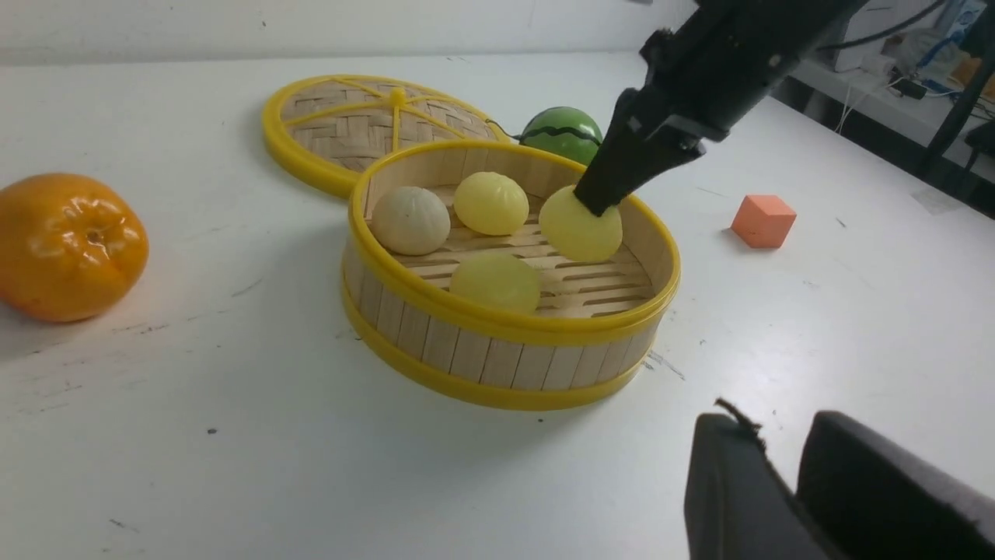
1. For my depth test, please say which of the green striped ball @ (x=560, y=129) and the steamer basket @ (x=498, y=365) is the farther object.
the green striped ball
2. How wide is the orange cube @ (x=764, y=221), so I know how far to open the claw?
46 millimetres
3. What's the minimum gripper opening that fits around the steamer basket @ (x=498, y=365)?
190 millimetres
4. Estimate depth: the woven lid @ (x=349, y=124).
578 millimetres
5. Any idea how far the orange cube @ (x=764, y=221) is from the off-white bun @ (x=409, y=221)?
331 millimetres
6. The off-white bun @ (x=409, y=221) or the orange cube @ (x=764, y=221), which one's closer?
the off-white bun
